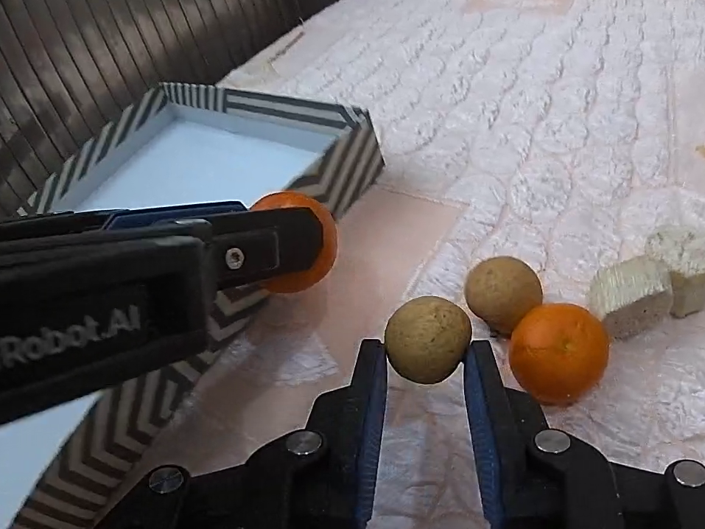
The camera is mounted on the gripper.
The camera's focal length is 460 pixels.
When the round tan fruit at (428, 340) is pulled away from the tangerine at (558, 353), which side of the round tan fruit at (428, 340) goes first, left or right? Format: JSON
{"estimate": "left"}
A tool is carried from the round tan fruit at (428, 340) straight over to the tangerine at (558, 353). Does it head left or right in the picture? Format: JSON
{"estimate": "right"}
